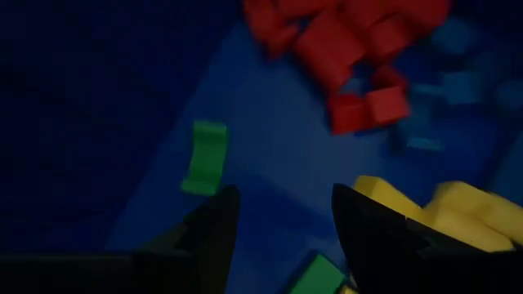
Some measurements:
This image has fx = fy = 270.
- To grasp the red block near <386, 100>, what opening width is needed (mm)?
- 34 mm.
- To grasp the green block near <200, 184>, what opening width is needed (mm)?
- 32 mm.
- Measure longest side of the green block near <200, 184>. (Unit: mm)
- 68 mm.
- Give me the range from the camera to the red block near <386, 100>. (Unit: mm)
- 245 mm.
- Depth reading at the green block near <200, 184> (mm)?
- 242 mm.
